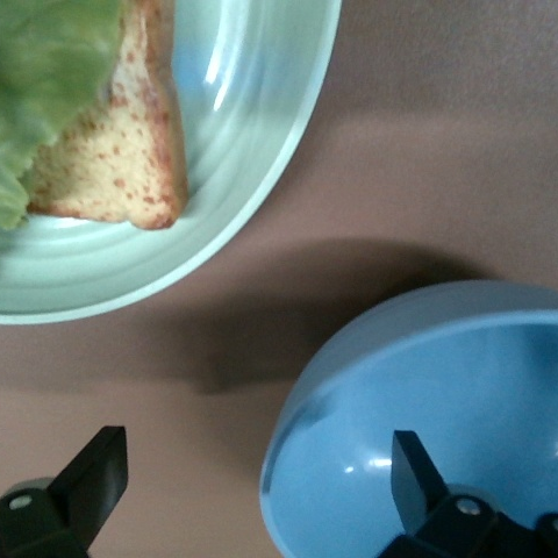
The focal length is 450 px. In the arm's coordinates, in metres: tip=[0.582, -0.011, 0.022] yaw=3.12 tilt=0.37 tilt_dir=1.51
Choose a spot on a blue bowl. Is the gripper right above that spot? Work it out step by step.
Blue bowl: at (517, 396)
Where the gripper would land: (264, 400)
Offset right in the image ≈ 0.101 m
Offset up in the image ≈ 0.008 m
Image right, in the arm's axes = (cos(yaw), sin(yaw)) = (cos(3.12), sin(3.12)) = (-1.000, 0.022)
Image up, in the arm's axes = (-sin(yaw), cos(yaw)) = (-0.022, -1.000)
Move = offset right * image right + offset up * image up = 0.101 * (-1.000, 0.022) + 0.008 * (-0.022, -1.000) = (-0.101, -0.006) m
Goal = tip + move = (0.582, -0.011) + (-0.101, -0.006) = (0.481, -0.017) m
Distance to move = sqrt((-0.101)^2 + (-0.006)^2) = 0.101 m
Lined up (within 0.02 m)? 0.101 >= 0.02, so no
